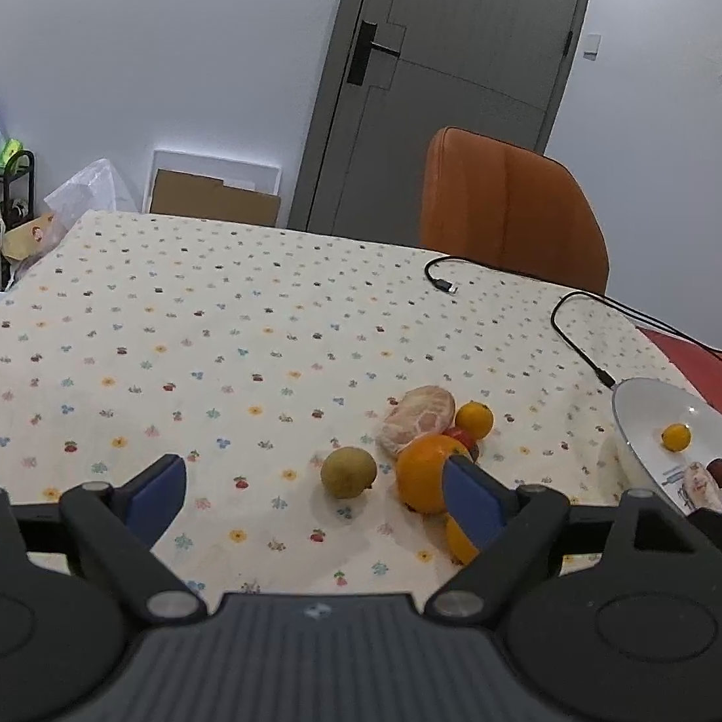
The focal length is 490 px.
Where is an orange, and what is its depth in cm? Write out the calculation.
Pixel: (418, 469)
Edge pixels: (410, 506), (443, 435)
Apparent size = sqrt((443 - 410)^2 + (506 - 435)^2) = 78 px
Actual size ≈ 4.0 cm
Distance = focal length * actual size / apparent size = 490 * 4.0 / 78 = 25.1 cm
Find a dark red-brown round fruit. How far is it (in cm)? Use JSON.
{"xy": [720, 469], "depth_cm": 28.8}
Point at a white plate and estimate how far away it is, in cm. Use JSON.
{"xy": [643, 404], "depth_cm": 33.7}
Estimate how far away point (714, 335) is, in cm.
85.6
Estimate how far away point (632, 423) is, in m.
0.322
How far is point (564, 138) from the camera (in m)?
1.500
